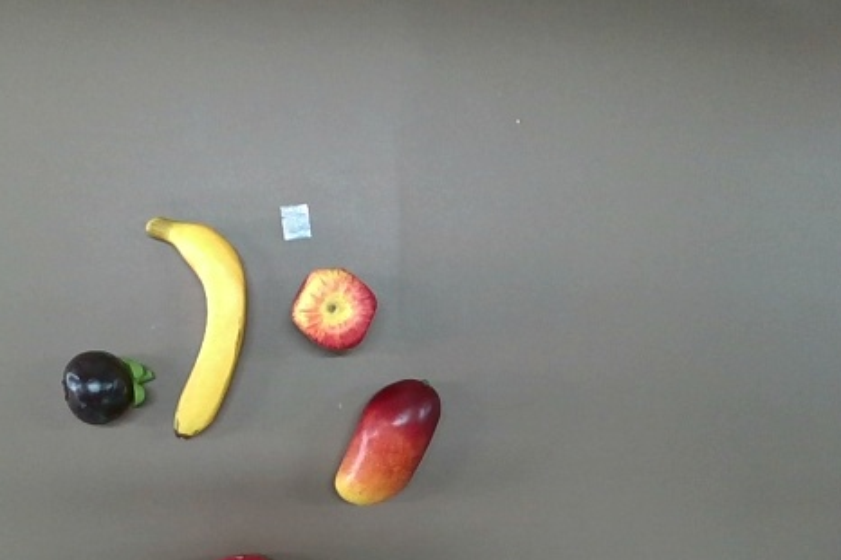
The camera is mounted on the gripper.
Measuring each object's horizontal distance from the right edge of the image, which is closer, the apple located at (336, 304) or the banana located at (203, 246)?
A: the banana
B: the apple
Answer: B
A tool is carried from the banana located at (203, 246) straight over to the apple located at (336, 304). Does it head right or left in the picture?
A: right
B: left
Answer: A
